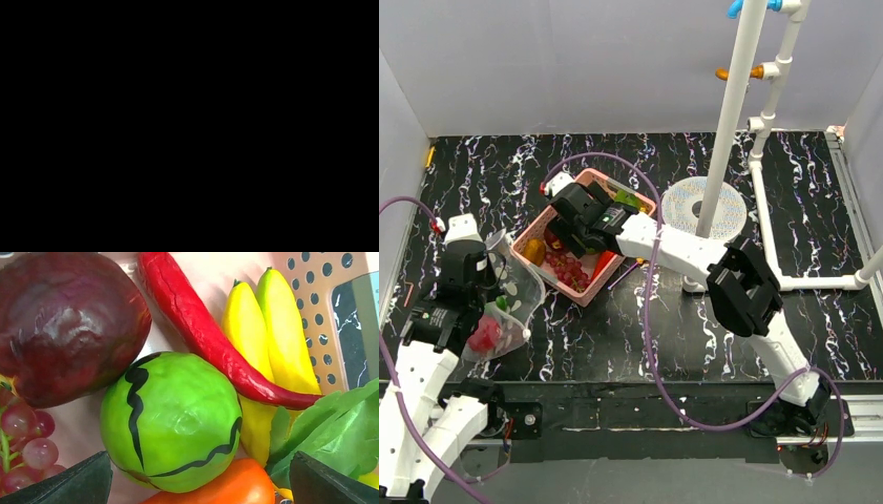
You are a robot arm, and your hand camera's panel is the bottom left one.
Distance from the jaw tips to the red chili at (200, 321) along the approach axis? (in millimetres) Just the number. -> 83
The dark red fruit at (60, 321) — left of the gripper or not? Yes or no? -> Yes
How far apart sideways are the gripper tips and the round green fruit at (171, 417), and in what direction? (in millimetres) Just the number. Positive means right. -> -13
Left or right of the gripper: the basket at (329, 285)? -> right
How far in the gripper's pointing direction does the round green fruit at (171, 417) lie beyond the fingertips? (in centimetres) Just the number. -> 1.3
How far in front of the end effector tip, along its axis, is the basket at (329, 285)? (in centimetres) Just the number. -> 11.4
